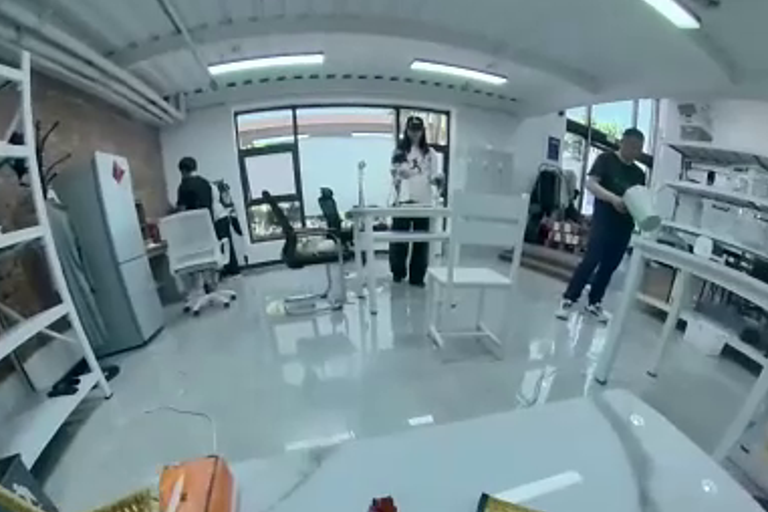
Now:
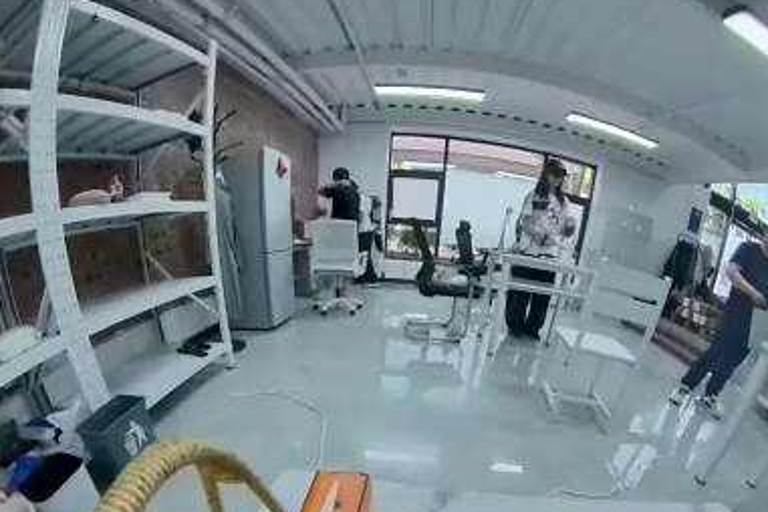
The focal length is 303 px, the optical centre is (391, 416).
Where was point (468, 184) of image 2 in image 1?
[323, 151]
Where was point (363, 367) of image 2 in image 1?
[246, 357]
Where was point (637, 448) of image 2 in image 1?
[541, 372]
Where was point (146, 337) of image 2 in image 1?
[15, 391]
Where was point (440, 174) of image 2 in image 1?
[292, 146]
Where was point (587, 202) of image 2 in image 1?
[446, 148]
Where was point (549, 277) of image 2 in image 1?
[421, 224]
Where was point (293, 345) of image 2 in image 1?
[169, 355]
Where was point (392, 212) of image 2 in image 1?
[249, 194]
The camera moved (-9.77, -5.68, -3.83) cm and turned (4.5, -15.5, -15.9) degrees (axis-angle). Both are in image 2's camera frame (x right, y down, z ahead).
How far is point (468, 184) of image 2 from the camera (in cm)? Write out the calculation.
Same point in image 1: (323, 151)
Lens distortion: too large to triangulate
Estimated depth ≈ 415.1 cm
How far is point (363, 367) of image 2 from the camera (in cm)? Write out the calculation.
Same point in image 1: (246, 357)
Lens distortion: too large to triangulate
Estimated depth ≈ 196.2 cm
